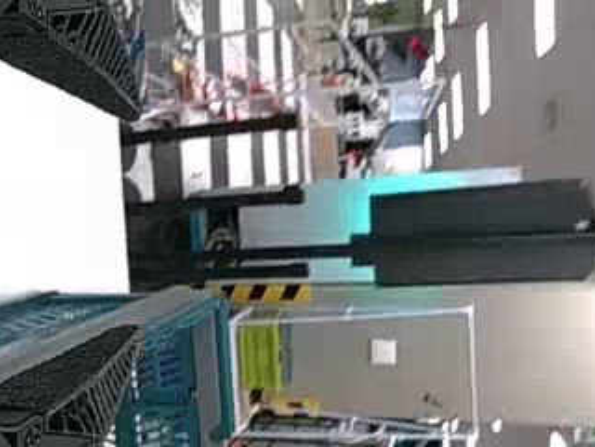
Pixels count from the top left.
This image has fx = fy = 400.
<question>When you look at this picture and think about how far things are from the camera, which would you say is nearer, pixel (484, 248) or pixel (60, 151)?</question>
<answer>pixel (60, 151)</answer>
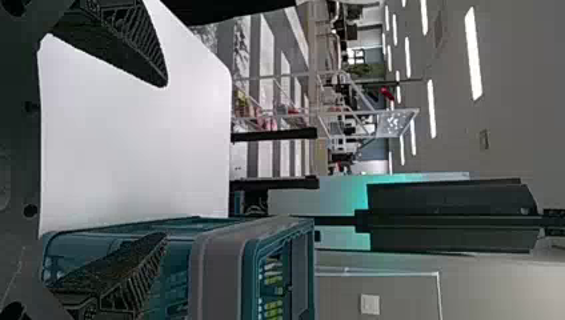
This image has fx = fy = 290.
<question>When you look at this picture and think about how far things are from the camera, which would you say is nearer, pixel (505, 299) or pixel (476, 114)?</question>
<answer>pixel (505, 299)</answer>
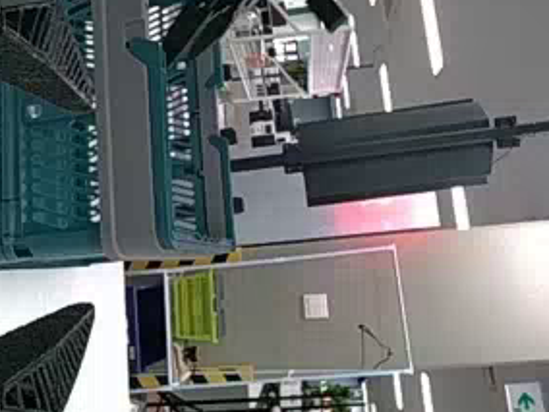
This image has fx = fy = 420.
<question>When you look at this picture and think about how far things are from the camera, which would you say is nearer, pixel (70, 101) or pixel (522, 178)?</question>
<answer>pixel (70, 101)</answer>
